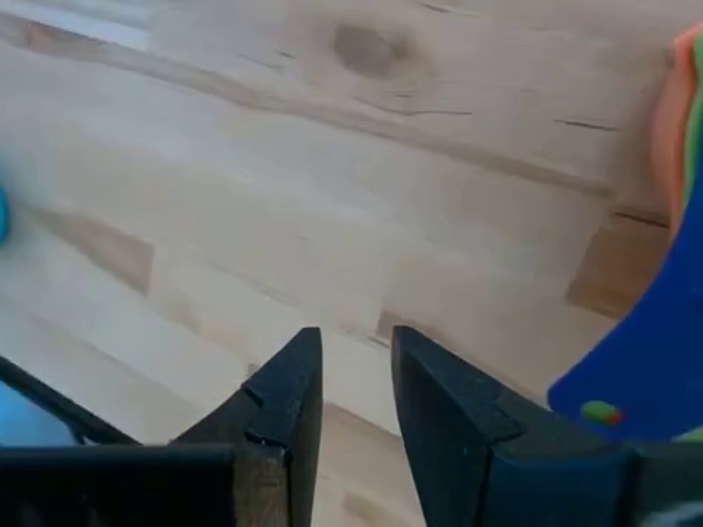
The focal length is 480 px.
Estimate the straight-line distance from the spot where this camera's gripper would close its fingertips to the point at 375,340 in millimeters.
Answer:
110

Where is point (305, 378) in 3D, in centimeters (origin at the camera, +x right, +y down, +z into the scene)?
(-0.8, 1.9, 7.6)

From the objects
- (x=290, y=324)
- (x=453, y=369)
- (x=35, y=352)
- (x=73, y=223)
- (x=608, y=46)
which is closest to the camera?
(x=453, y=369)

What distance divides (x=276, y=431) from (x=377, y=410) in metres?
0.17

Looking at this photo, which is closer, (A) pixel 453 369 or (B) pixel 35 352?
(A) pixel 453 369

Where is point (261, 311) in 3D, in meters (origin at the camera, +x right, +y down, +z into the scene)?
(-0.046, 0.024, 0.235)

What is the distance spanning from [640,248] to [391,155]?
0.10 m

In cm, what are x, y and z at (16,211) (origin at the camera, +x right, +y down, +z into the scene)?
(-21.0, -3.3, 28.0)

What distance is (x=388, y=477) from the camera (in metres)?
0.23

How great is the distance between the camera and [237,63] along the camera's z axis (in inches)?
8.12

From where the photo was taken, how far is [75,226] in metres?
0.27

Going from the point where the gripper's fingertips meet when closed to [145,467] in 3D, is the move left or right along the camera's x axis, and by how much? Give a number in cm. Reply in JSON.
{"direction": "left", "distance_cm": 1.7}

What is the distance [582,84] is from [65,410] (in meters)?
0.35

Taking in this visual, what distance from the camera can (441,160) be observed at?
0.19 metres

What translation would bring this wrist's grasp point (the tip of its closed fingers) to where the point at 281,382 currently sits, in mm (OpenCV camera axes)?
(-13, 0, -35)

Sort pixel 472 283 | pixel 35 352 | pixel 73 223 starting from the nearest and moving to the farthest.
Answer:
pixel 472 283, pixel 73 223, pixel 35 352

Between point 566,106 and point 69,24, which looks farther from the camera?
point 69,24

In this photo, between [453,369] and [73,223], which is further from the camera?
[73,223]

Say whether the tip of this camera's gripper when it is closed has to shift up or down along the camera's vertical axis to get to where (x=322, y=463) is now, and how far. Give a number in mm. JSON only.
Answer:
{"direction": "down", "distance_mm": 86}

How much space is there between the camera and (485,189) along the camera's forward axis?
185mm

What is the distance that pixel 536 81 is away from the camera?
170 millimetres

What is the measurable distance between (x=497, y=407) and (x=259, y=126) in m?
0.17

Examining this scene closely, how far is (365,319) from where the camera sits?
21.7 cm

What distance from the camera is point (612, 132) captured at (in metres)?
0.17

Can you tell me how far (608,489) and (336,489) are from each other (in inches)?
9.11

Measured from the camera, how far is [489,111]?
0.583 ft

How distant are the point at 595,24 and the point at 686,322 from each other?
10.4cm
